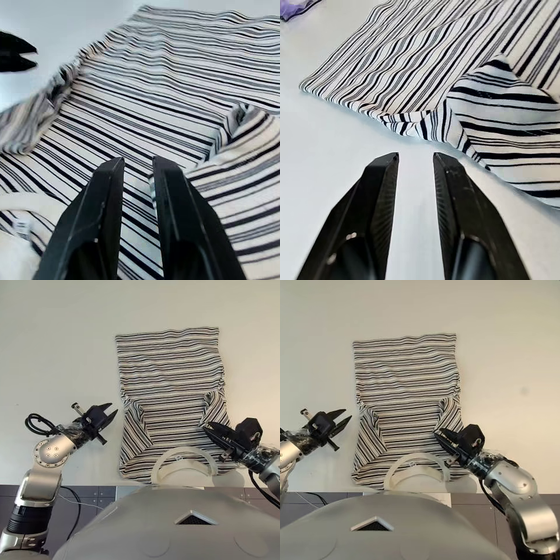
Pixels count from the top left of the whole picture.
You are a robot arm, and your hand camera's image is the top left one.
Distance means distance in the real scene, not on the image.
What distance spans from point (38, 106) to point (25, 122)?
2.5cm

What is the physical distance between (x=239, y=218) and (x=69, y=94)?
0.793 ft

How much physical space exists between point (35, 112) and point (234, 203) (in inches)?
9.19

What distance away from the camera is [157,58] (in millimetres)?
269

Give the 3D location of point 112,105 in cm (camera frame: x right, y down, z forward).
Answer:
(-3.5, -4.2, 22.4)

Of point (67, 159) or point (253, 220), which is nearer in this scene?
point (253, 220)

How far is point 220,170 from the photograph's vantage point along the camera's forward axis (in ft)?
0.44

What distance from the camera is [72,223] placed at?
0.06 metres

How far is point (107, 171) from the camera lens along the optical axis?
0.08 m

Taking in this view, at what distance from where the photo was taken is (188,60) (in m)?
0.26

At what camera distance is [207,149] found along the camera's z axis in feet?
0.53

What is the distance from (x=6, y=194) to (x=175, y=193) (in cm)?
18.0

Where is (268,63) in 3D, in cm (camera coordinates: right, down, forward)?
(15.9, -9.5, 22.4)

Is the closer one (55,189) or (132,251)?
(132,251)

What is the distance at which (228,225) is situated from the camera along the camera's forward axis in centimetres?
11.4

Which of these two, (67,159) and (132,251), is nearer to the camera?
(132,251)

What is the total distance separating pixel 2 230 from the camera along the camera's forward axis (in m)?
0.15

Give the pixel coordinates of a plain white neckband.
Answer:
(13, 202)
